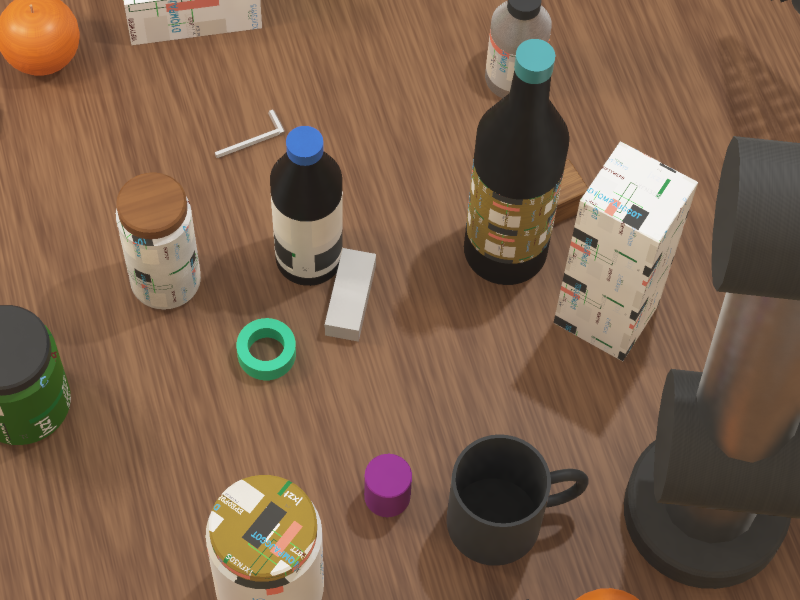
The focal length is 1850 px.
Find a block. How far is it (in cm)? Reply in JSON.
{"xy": [350, 294], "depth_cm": 162.3}
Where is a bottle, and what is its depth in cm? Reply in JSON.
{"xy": [507, 37], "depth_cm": 166.9}
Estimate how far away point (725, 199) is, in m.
1.234
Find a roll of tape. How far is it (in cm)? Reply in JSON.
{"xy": [258, 333], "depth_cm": 161.5}
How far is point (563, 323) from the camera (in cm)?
162.9
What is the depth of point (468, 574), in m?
1.530
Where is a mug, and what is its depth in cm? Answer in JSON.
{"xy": [503, 496], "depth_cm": 155.8}
